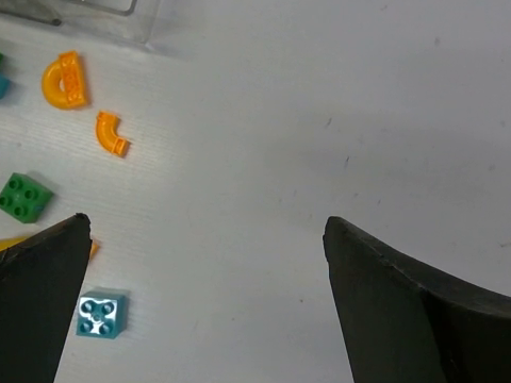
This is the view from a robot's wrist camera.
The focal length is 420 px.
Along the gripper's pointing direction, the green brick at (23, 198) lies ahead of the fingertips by 5 inches.
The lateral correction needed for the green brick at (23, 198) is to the left.
